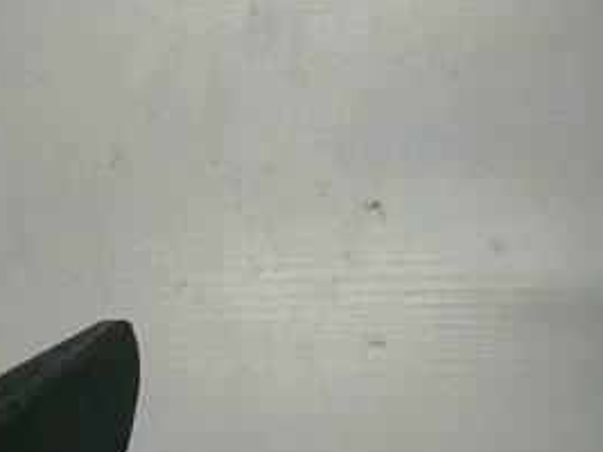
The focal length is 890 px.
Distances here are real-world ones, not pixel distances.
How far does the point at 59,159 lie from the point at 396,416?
6.40 inches

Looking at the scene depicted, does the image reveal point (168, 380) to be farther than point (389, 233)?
Yes

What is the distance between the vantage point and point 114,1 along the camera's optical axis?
33.8cm

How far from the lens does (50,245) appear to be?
1.192ft

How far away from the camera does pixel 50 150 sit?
356mm

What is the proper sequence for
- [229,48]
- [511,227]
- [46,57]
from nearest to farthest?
[511,227] < [229,48] < [46,57]

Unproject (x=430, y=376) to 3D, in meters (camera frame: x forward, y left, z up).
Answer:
(0.324, -0.048, -0.055)

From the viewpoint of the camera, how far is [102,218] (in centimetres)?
35.4

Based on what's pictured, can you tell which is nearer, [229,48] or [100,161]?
[229,48]

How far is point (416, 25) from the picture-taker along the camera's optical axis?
0.999 ft

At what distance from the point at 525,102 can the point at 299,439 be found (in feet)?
0.503

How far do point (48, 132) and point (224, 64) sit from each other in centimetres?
7.8

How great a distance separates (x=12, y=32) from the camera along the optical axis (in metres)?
0.353

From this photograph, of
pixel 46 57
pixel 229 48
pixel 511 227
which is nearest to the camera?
pixel 511 227

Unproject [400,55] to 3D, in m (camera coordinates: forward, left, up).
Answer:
(0.308, -0.035, 0.059)

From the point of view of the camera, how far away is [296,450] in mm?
346

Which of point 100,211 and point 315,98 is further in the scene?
point 100,211

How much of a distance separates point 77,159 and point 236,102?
6.9cm

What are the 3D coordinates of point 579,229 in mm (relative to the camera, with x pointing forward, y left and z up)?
(298, -96, -1)

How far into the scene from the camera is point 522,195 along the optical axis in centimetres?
30.3

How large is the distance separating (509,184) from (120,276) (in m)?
0.155

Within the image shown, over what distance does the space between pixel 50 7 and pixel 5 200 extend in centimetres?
7.8

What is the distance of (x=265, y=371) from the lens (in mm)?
344
